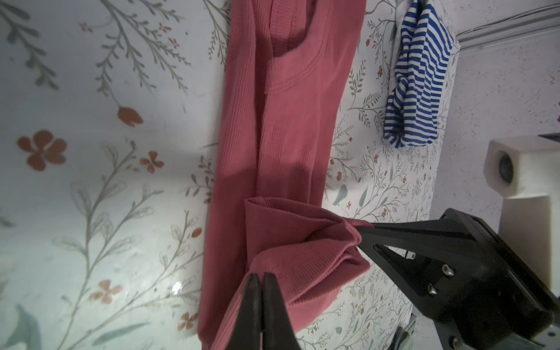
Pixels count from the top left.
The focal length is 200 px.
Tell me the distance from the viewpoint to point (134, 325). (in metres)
0.124 m
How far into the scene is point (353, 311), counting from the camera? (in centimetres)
30.3 cm
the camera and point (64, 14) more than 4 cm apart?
Yes
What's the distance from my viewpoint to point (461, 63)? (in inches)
21.0 in
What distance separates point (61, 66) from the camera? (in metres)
0.091 m
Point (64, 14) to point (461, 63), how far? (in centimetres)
79.7 cm
